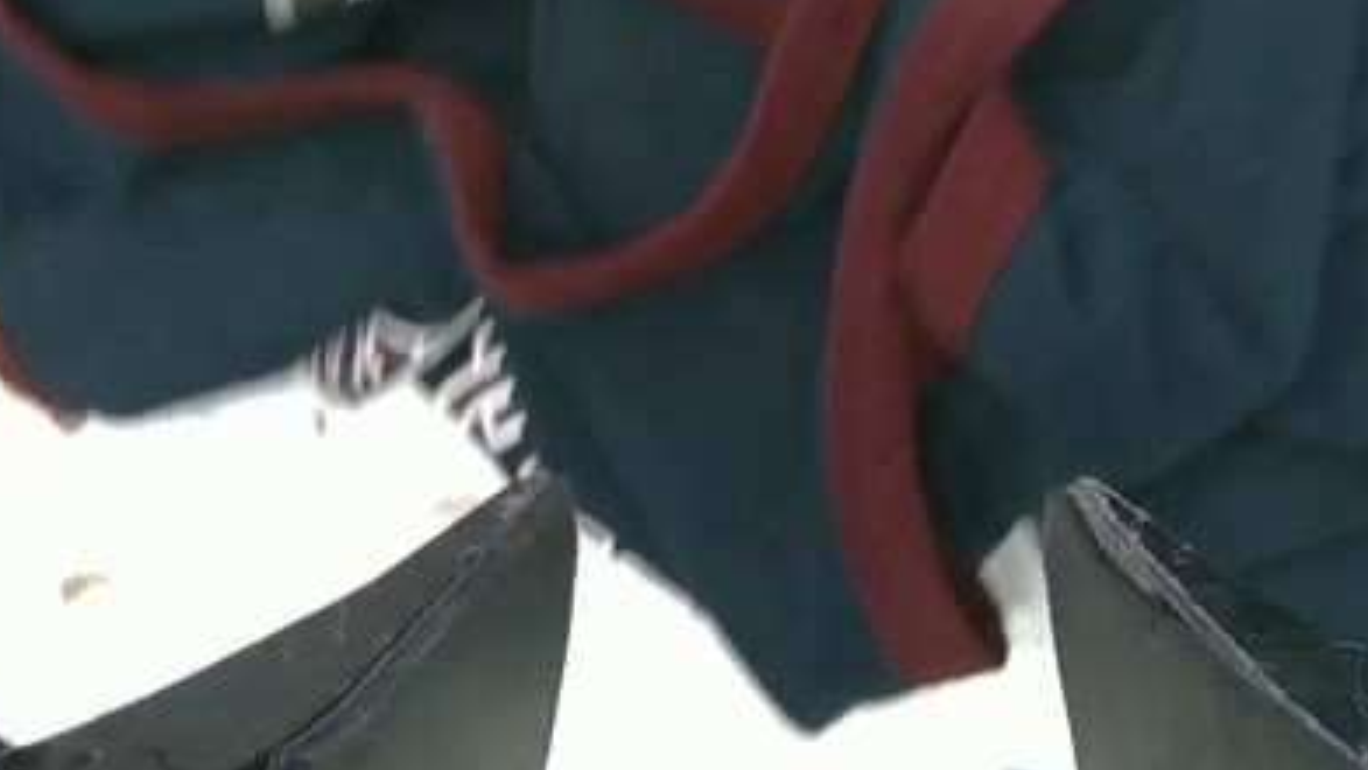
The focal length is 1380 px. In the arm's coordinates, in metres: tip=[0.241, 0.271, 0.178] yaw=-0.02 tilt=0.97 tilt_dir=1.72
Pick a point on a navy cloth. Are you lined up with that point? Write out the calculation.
Navy cloth: at (1002, 61)
Where the gripper would land if it went straight down: (949, 485)
Gap right in the picture ≈ 0.014 m
Gap up in the picture ≈ 0.073 m
Picture right, in the arm's axes = (cos(yaw), sin(yaw)) = (cos(-0.02), sin(-0.02)) = (1.000, -0.020)
Picture up, in the arm's axes = (-sin(yaw), cos(yaw)) = (0.020, 1.000)
Move = gap right × picture right + gap up × picture up = 0.014 × (1.000, -0.020) + 0.073 × (0.020, 1.000) = (0.015, 0.073) m
Goal = tip + move = (0.241, 0.271) + (0.015, 0.073) = (0.256, 0.344) m
Length of the move = √(0.015² + 0.073²) = 0.075 m
Lined up (within 0.02 m)? 0.075 ≥ 0.02, so no
